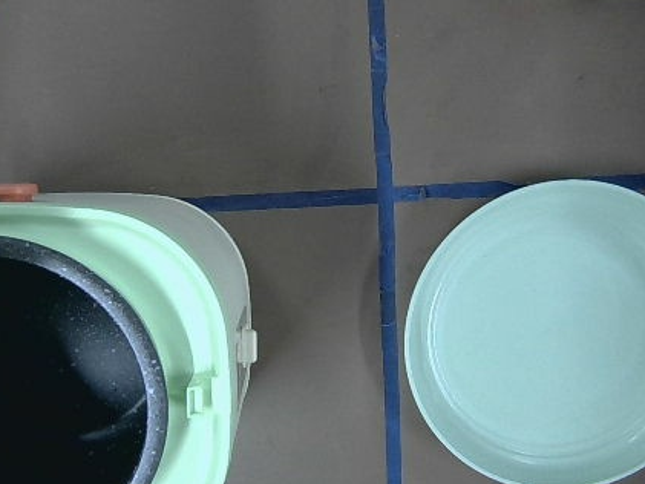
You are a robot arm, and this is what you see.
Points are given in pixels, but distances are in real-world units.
1. How distant is point 80,141 from point 590,160?
About 322 mm, straight-line.
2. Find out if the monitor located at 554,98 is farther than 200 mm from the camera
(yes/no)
I'd need a view that shows the monitor, and this one doesn't.
3. The cooker located at 22,379 is how far from the camera?
It's roughly 399 mm from the lens.
